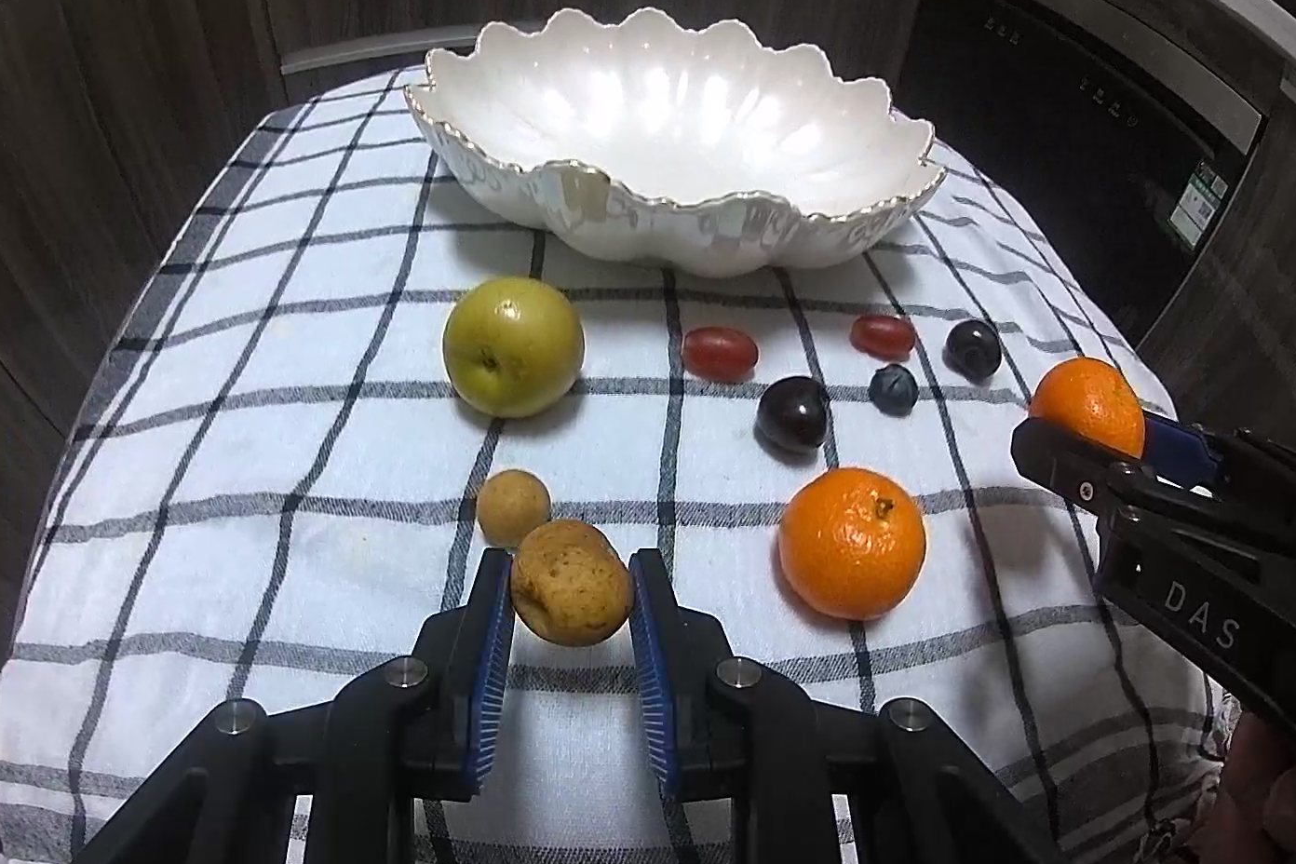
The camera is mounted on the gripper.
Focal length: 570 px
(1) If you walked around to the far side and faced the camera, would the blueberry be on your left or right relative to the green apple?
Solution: Left.
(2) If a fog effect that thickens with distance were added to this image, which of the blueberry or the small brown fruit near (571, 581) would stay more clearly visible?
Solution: The small brown fruit.
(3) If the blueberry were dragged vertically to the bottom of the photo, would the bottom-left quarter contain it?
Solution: No.
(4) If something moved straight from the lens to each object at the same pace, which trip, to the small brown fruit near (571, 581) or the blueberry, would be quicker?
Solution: The small brown fruit.
